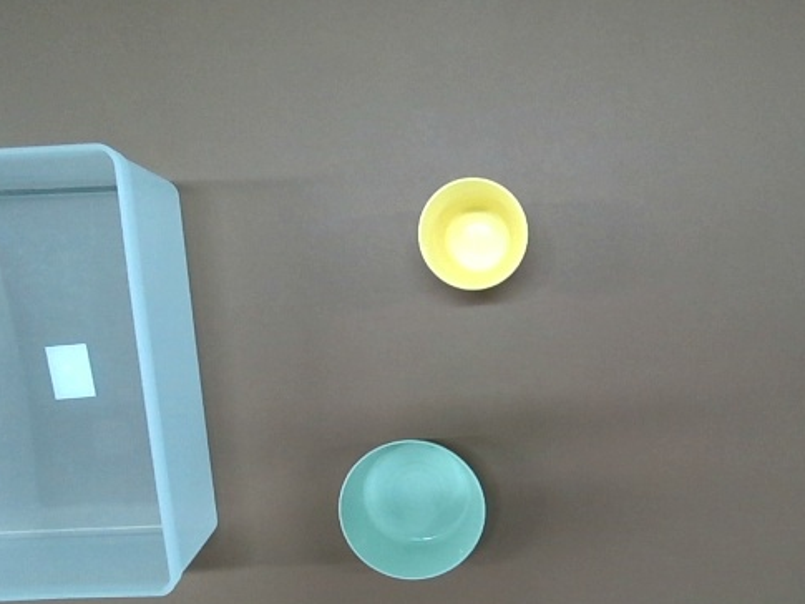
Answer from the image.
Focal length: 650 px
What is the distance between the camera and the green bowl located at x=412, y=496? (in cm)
Around 57.4 cm.
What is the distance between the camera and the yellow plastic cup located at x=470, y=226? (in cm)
Around 52.6 cm.
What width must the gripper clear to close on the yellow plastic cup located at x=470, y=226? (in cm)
Around 8.3 cm.
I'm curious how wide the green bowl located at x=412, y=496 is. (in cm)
Around 12.4 cm.
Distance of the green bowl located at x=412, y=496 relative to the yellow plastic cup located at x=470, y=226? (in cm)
Around 23.9 cm.
